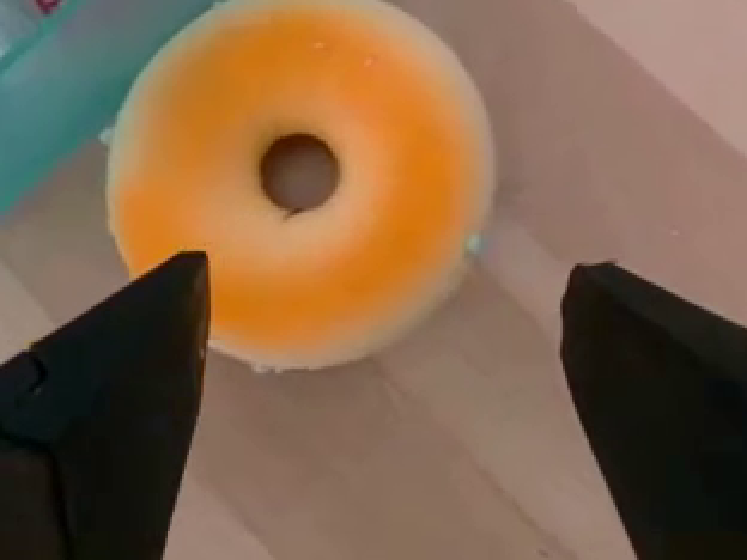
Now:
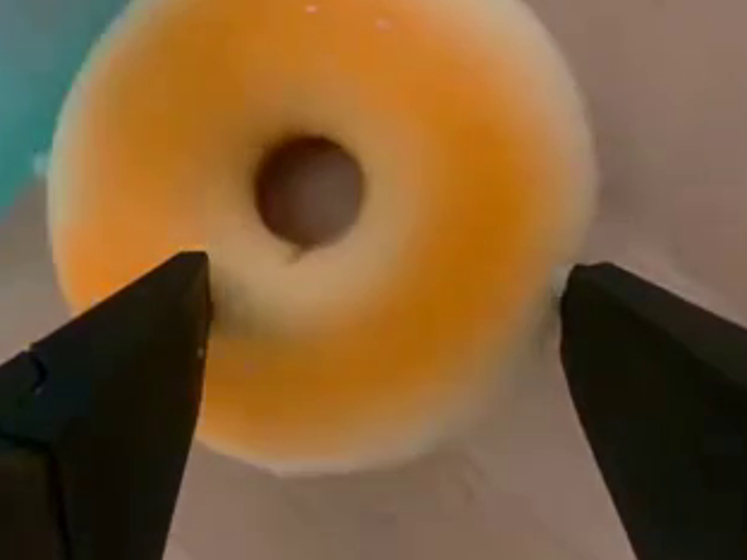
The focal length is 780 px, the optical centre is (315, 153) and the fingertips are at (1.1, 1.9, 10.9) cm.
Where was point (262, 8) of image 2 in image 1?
[283, 42]
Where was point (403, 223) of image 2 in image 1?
[366, 201]
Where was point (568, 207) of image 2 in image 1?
[480, 194]
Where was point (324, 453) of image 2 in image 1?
[295, 355]
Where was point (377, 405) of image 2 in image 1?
[336, 322]
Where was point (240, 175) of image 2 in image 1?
[251, 159]
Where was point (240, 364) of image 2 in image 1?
[241, 291]
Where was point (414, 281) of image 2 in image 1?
[369, 240]
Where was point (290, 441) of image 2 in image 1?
[272, 345]
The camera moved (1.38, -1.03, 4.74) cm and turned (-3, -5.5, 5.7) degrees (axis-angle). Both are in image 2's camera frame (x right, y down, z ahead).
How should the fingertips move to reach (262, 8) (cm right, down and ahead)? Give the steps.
Match in image 1: (283, 42)
Lens distortion: small
Corrected for the turn = (283, 42) rotated by (3, 5.5, -5.7) degrees = (345, 0)
Disparity in x = 345 - 262 = 83 px
Pixels from centre = 345 - 315 = 30 px
Depth = (focal length * move right - pixels from centre * move ahead) / disparity = (780 * 1.38 - 30 * 4.74) / 83 = (1076.4 - 142.2) / 83 = 934.2 / 83 = 11.3 cm
Right of the camera = (x - centre x) * depth / focal length = (262 - 315) * 11.3 / 780 = -0.8 cm
Down from the camera = (y - centre y) * depth / focal length = (8 - 153) * 11.3 / 780 = -2.1 cm
From the fingertips = (right, down, depth) - fingertips = (-0.8, -2.1, 11.3) - (1.1, 1.9, 10.9) = (-1.9, -4.0, 0.4) cm
Between the fingers? no
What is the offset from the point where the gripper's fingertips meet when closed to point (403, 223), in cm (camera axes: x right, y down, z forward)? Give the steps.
Match in image 1: (366, 201)
Lens distortion: small
Corrected for the turn = (366, 201) rotated by (3, 5.5, -5.7) degrees = (444, 151)
Disparity in y = 151 - 223 = -72 px
Pixels from centre = 151 - 153 = -2 px
Depth = (focal length * move down - pixels from centre * move ahead) / disparity = (780 * (-1.03) - (-2) * 4.74) / (-72) = (-803.4 - (-9.48)) / (-72) = -793.92 / (-72) = 11.0 cm
Right of the camera = (x - centre x) * depth / focal length = (403 - 315) * 11.0 / 780 = 1.2 cm
Down from the camera = (y - centre y) * depth / focal length = (223 - 153) * 11.0 / 780 = 1.0 cm
From the fingertips = (right, down, depth) - fingertips = (1.2, 1.0, 11.0) - (1.1, 1.9, 10.9) = (0.1, -0.9, 0.1) cm
Between the fingers? yes
